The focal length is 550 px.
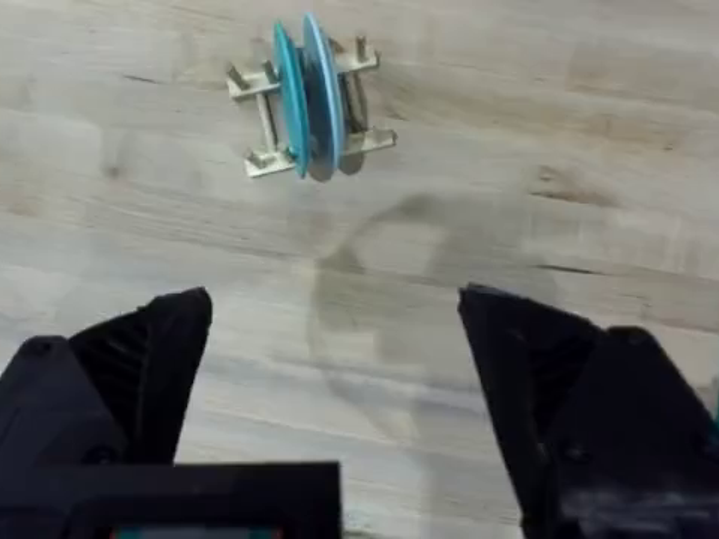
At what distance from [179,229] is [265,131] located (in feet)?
0.38

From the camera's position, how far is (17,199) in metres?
0.47

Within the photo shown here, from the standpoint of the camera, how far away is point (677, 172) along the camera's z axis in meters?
0.47

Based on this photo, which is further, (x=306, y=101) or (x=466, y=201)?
(x=466, y=201)

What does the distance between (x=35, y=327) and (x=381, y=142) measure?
351 millimetres

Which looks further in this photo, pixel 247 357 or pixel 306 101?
pixel 247 357

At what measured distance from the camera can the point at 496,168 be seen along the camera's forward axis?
0.47m

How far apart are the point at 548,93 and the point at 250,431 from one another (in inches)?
15.43

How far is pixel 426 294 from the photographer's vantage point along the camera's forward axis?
48.2 centimetres

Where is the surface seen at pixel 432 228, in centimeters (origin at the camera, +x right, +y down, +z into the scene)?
(6.2, -3.6, 47.7)

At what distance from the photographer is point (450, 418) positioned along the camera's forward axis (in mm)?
489

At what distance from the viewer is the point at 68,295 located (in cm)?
48.1

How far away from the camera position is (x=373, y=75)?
0.47 meters

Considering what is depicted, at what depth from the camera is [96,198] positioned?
47.5 centimetres

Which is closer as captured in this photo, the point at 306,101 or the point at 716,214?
the point at 306,101

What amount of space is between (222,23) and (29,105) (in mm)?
187

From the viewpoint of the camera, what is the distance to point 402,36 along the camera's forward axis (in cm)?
46.6

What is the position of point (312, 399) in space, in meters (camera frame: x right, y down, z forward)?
(-0.042, 0.115, 0.488)

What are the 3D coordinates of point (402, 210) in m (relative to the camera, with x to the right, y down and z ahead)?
(0.036, -0.051, 0.476)

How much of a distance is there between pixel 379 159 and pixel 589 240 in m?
0.19

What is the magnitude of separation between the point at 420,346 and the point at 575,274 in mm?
147
